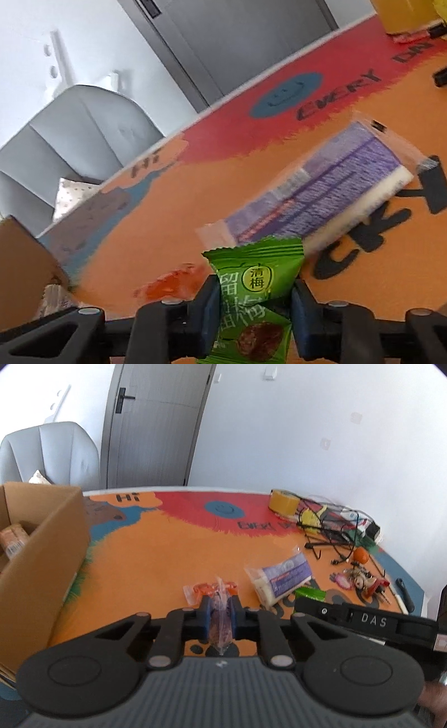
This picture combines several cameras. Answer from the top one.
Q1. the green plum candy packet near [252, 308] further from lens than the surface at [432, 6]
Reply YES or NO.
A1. NO

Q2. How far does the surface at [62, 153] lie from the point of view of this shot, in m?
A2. Estimated at 0.988 metres.

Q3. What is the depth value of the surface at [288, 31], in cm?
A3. 189.1 centimetres or so.

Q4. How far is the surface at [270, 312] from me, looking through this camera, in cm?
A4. Around 12.6 centimetres.

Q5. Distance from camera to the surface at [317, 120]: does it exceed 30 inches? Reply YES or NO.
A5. NO

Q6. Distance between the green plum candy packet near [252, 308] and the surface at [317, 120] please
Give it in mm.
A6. Close to 252 millimetres.

